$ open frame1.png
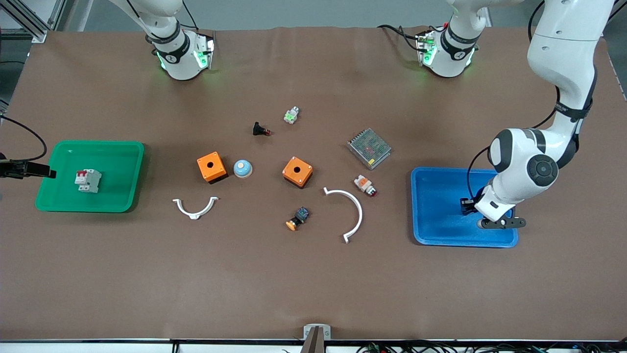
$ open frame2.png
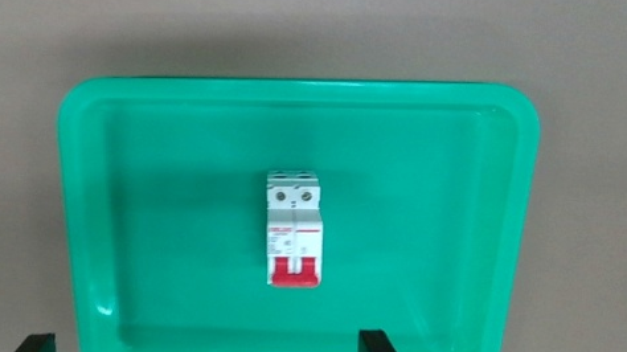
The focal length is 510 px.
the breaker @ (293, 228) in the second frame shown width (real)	1.4 inches.
